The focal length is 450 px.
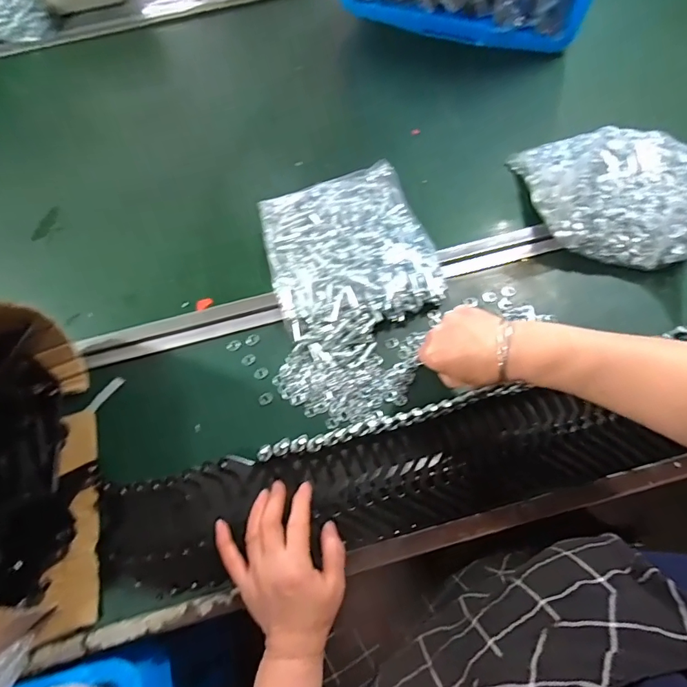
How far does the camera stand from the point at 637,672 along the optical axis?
0.200 meters

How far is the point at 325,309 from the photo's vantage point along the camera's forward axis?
0.512 m

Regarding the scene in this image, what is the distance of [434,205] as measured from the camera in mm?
718

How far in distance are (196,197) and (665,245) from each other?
0.761 m

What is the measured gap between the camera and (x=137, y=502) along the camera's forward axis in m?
0.446

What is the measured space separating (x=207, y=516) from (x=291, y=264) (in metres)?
0.298

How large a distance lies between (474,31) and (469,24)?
0.014 meters

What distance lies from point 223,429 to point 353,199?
1.086 ft

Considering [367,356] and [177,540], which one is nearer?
[177,540]

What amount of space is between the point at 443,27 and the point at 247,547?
2.705ft

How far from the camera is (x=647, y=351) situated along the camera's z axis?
1.137 feet

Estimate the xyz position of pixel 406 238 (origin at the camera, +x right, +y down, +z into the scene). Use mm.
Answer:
(79, -131, 557)

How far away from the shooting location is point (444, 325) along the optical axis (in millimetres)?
439

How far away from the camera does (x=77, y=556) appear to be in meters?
0.443

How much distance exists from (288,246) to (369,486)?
0.303 metres

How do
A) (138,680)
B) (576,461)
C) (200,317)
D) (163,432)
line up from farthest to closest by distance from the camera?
(200,317) → (163,432) → (576,461) → (138,680)

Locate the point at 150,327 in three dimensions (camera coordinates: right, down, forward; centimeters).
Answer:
(-23.8, -2.0, 54.7)

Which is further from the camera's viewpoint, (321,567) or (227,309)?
(227,309)

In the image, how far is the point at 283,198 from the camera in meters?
0.600

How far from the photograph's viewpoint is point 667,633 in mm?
211

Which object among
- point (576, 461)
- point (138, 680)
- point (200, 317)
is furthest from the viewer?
point (200, 317)

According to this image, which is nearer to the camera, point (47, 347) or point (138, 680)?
point (138, 680)

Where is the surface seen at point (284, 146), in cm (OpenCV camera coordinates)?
(-11.5, -38.5, 86.8)
